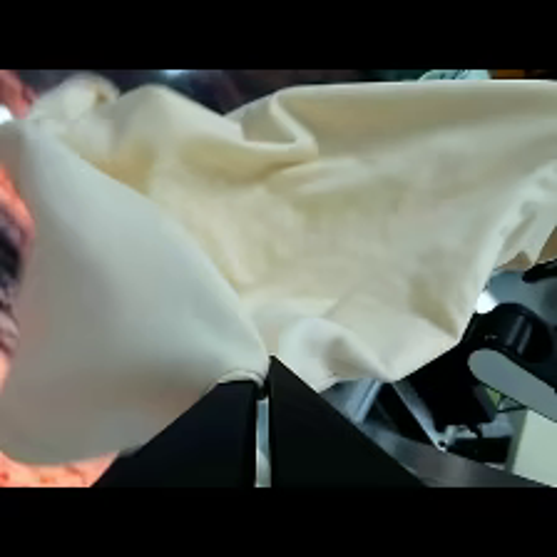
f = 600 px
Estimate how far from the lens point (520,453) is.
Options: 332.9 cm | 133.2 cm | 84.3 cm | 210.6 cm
84.3 cm
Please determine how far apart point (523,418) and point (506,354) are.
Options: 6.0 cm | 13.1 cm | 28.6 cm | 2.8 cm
28.6 cm
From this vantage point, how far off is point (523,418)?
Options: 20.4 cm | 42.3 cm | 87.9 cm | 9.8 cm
87.9 cm
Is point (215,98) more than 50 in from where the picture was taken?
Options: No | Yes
No
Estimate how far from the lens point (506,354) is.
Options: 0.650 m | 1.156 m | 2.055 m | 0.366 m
0.650 m
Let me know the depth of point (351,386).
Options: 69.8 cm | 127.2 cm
69.8 cm
